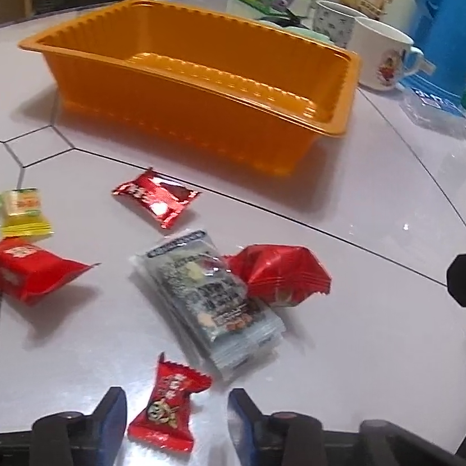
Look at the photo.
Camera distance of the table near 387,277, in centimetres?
26.8 centimetres.
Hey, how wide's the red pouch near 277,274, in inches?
1.2 inches.
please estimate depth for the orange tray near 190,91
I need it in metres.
0.277 metres.
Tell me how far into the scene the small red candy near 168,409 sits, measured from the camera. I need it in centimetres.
18.1 centimetres.
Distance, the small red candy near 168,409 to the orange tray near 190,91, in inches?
8.6 inches.
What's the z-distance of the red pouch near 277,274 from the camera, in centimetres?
20.2 centimetres.
